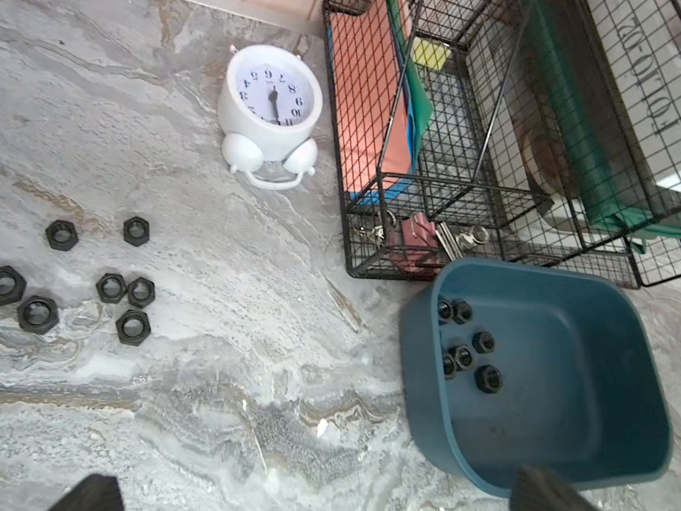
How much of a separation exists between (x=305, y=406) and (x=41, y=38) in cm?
34.4

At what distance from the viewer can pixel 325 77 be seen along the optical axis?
435 mm

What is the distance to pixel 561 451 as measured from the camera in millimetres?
397

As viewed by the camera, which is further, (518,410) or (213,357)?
(518,410)

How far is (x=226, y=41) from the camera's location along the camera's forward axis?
0.39 metres

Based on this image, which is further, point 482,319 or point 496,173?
point 496,173

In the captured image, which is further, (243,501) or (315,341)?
(315,341)

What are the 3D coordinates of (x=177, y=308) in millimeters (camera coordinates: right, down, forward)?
(-119, 36, 299)

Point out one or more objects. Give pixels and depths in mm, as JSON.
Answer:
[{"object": "teal storage box", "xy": [570, 383], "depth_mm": 430}, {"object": "white alarm clock", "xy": [270, 102], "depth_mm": 356}]

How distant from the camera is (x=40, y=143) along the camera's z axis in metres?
0.29

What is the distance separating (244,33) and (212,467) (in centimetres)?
36.2

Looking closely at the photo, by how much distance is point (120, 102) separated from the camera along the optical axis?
330 millimetres

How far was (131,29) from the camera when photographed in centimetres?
35.6

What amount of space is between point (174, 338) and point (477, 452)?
0.853ft

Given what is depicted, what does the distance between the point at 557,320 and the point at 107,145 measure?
451 millimetres

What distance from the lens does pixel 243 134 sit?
343 millimetres

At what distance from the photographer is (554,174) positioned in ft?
1.56

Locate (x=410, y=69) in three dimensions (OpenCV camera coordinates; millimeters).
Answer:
(49, -125, 301)
